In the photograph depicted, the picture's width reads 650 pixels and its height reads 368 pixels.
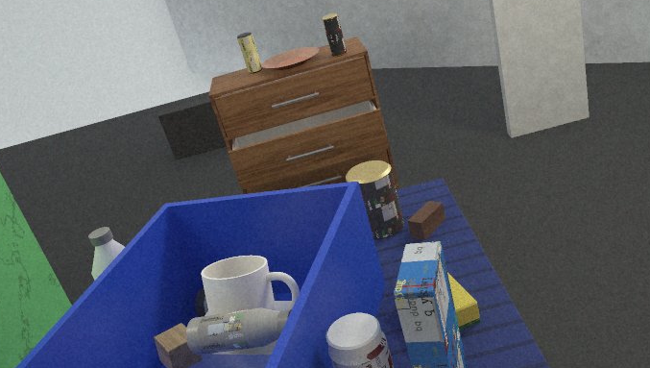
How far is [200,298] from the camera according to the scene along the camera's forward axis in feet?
3.064

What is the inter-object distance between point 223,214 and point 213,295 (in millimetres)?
198

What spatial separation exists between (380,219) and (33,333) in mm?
615

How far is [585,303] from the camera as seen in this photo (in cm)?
196.7

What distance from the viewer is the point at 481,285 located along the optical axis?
2.846 feet

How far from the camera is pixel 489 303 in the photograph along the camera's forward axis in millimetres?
832

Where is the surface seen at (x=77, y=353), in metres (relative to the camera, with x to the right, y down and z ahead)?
(-0.284, 0.194, 0.740)

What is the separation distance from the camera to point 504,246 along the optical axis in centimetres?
234.3

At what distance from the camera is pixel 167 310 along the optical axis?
2.998ft

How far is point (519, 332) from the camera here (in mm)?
768

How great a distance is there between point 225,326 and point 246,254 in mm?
246

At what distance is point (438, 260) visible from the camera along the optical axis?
628 millimetres

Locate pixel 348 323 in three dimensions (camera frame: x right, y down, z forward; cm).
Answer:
(2.3, 14.1, 65.4)

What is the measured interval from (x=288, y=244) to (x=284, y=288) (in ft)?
0.269

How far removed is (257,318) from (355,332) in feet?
0.396

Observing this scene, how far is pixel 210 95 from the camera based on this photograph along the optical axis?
2165mm

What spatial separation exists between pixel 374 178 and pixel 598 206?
1.714 m

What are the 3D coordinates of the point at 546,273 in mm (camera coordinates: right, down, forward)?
(739, 298, 2143)
